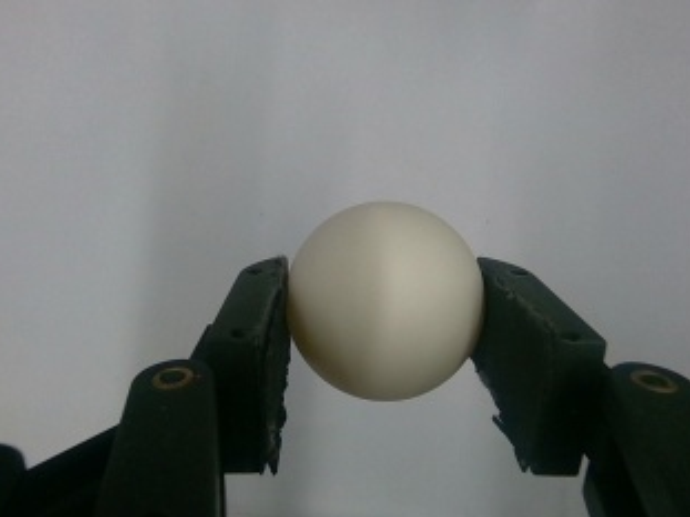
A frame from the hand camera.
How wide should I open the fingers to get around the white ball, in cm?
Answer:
3.4
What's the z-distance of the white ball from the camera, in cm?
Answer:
7.7
